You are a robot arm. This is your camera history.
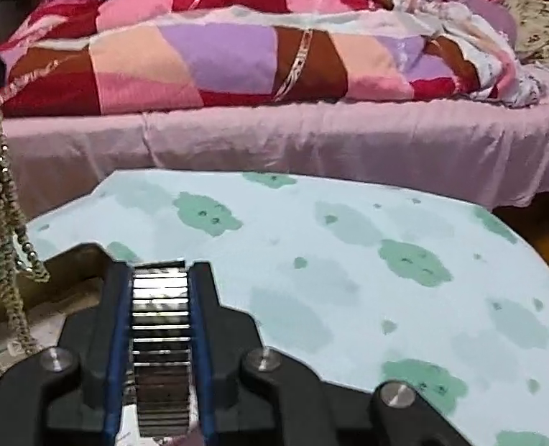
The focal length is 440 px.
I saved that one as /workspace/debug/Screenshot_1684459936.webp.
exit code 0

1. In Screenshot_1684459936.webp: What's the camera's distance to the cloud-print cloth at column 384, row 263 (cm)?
It's about 37 centimeters away.
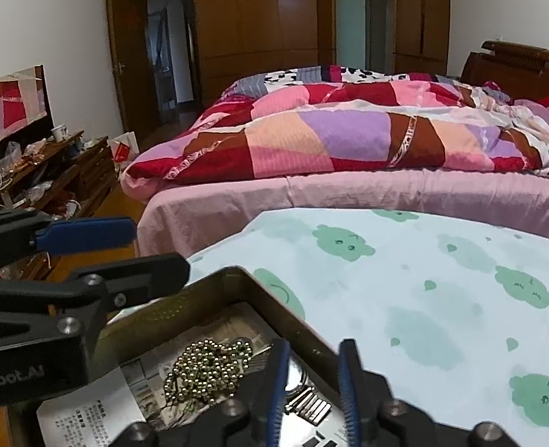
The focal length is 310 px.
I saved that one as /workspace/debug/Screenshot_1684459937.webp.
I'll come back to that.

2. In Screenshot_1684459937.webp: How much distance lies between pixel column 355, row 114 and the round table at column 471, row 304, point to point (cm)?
Estimated: 74 centimeters.
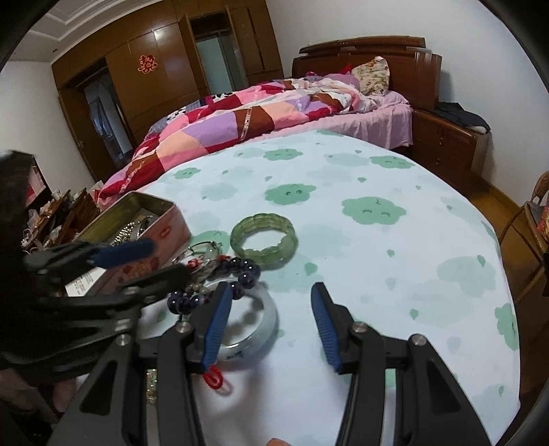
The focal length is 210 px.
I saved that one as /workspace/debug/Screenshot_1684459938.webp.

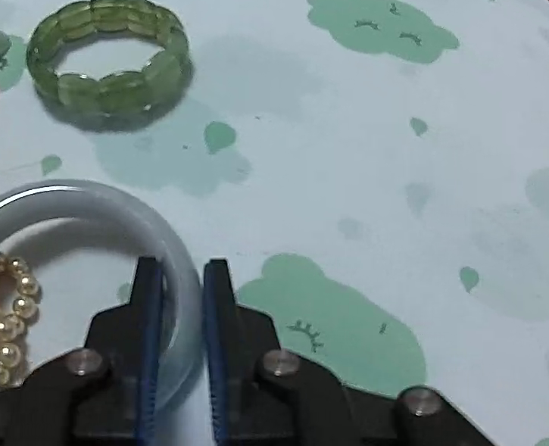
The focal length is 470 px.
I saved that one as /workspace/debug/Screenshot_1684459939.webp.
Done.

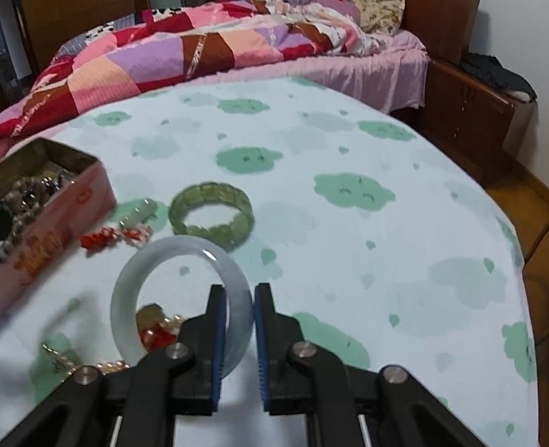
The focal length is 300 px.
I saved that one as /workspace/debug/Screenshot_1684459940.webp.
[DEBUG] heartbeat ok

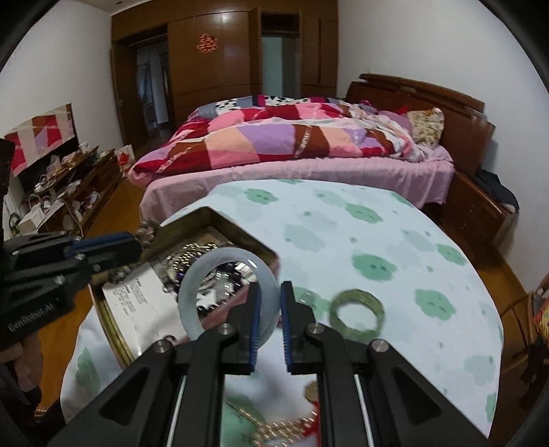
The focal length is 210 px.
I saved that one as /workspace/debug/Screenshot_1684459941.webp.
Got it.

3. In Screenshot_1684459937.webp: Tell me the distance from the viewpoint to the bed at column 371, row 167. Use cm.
The camera is 80 centimeters from the bed at column 371, row 167.
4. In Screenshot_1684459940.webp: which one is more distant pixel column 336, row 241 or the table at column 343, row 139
The farther one is the table at column 343, row 139.
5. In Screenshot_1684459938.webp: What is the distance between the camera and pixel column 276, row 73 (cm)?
It's about 272 centimeters away.
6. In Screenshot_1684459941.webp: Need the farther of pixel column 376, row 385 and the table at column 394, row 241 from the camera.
The table at column 394, row 241, by depth.
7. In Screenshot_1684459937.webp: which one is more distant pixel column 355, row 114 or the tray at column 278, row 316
Farther: pixel column 355, row 114
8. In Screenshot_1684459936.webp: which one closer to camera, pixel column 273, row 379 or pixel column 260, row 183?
Pixel column 273, row 379, by the look of it.
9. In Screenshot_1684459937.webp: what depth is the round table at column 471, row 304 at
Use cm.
Looks like 22 centimeters.
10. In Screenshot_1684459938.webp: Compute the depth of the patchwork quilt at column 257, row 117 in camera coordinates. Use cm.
It's 90 centimeters away.
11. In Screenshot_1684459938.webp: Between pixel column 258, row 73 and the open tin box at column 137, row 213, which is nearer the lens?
Looks like the open tin box at column 137, row 213.
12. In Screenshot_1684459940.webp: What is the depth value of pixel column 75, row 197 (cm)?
It's 20 centimeters away.
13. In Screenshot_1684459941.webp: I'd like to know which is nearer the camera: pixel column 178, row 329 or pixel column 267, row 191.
Pixel column 178, row 329 is nearer the lens.
